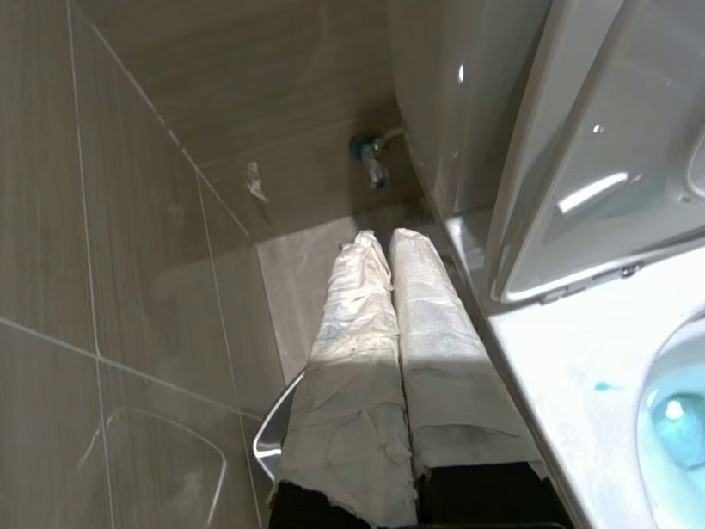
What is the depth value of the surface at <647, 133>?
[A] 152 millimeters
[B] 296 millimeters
B
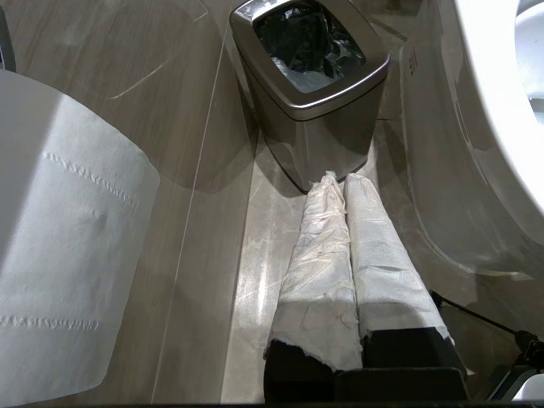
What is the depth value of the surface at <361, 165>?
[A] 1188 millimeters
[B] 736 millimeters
B
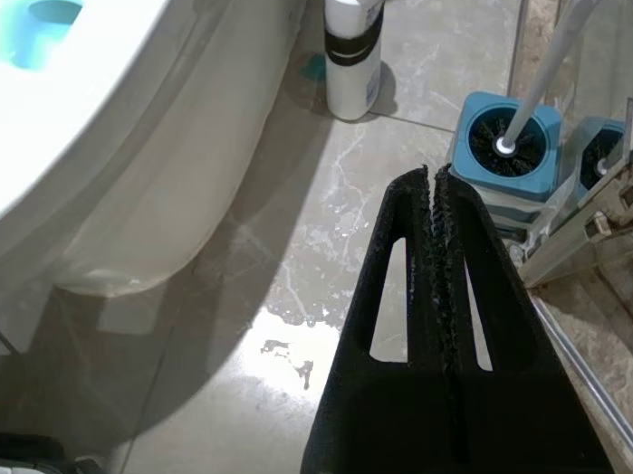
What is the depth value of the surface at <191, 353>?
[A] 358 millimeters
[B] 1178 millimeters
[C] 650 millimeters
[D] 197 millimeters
C
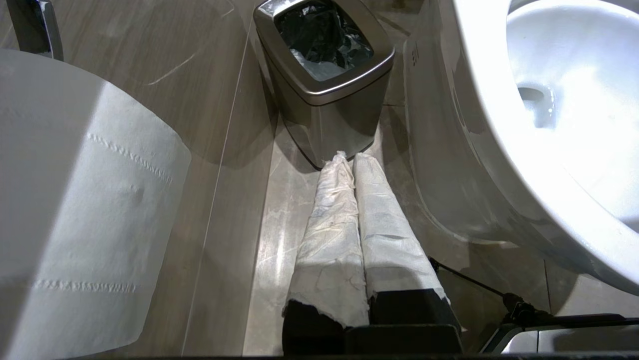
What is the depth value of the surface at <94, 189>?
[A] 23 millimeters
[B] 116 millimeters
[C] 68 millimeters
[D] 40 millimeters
B
